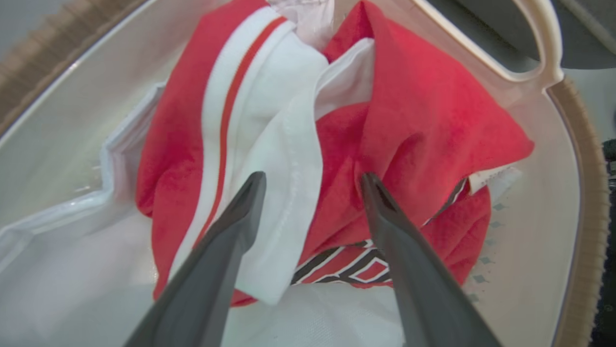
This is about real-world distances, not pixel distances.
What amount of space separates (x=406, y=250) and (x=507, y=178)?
142 mm

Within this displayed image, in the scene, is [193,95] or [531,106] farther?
[531,106]

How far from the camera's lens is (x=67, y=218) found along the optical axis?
92 mm

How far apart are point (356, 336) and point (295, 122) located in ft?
0.51

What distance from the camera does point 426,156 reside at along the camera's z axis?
0.330 ft

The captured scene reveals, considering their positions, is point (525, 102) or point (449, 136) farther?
point (525, 102)

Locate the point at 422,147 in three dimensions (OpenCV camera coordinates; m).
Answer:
(0.048, -0.011, 0.099)

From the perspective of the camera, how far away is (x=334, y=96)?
10.3cm

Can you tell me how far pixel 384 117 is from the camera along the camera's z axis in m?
0.10

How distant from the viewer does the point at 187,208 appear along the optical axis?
0.11 m

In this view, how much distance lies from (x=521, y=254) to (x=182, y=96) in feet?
0.67

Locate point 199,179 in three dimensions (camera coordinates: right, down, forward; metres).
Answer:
(-0.052, 0.003, 0.114)

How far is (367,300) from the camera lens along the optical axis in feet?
0.57

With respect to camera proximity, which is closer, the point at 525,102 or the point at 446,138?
the point at 446,138

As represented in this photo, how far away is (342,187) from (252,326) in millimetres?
118

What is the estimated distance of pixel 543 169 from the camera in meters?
0.14

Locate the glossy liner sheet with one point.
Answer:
(68,252)

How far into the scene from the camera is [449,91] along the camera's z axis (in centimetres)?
10.1
